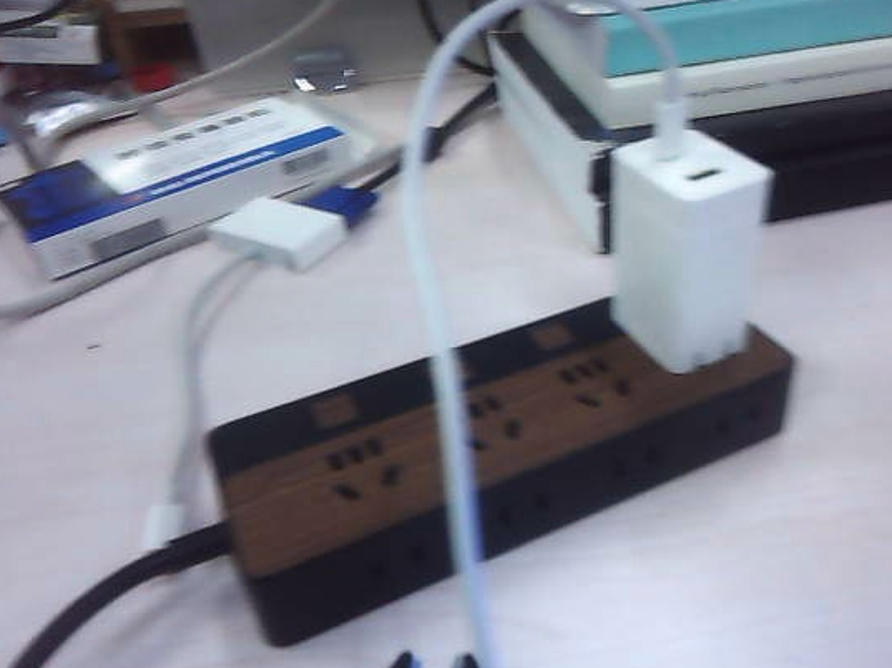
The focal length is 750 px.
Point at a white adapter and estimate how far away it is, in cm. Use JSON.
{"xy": [686, 218], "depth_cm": 22.5}
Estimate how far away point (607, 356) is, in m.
0.271
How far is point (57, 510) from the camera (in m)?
0.272
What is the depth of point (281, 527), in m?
0.219
